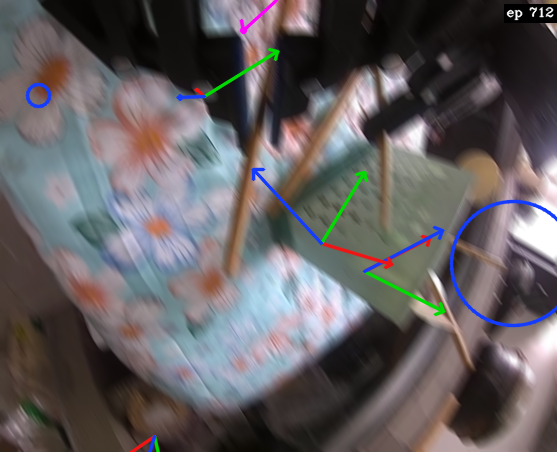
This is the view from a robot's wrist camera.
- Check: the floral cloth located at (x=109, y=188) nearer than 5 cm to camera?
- No
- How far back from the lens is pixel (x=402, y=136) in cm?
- 33.6 cm
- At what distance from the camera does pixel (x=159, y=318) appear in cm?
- 18.3 cm
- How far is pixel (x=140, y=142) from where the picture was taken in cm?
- 12.8 cm
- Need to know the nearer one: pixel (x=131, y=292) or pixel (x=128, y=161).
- Pixel (x=128, y=161)
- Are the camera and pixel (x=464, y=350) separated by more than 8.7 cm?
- Yes
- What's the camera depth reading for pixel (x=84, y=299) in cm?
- 14.2 cm
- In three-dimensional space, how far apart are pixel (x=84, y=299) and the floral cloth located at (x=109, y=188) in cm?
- 8.6 cm
